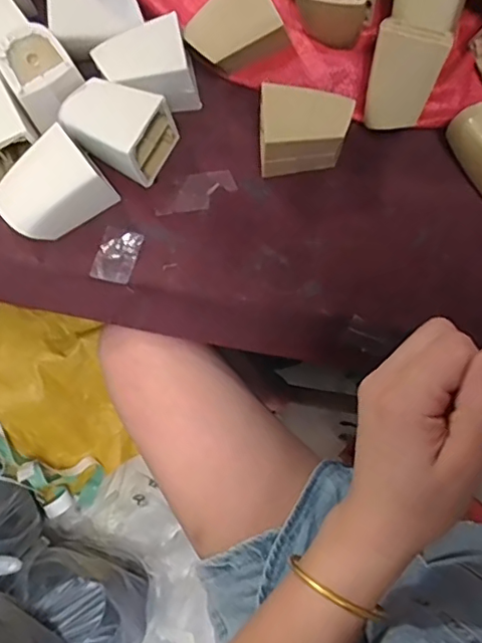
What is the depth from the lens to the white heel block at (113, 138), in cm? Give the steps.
Edges: (69, 95), (169, 156)
Physical size across the line of sight ≈ 9.6 cm
Size in the image = sqrt((169 - 69)^2 + (156 - 95)^2) = 117 px
Focal length ≈ 570 px
Depth = focal length * physical size / size in the image = 570 * 9.6 / 117 = 46.8 cm
